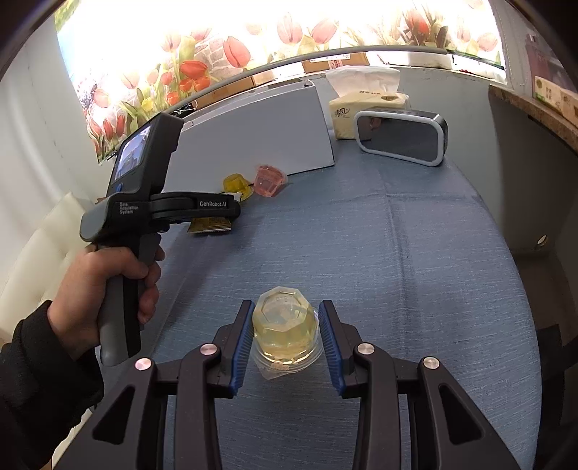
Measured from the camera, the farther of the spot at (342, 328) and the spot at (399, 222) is the spot at (399, 222).
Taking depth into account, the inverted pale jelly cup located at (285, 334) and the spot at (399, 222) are 6.1 inches apart.
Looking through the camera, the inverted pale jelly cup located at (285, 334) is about 4.3 inches away.
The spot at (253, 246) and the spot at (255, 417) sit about 6.4 inches from each other.
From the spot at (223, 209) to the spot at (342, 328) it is 6.0 inches.
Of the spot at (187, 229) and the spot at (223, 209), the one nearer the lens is the spot at (223, 209).
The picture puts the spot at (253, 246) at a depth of 9.1 inches.
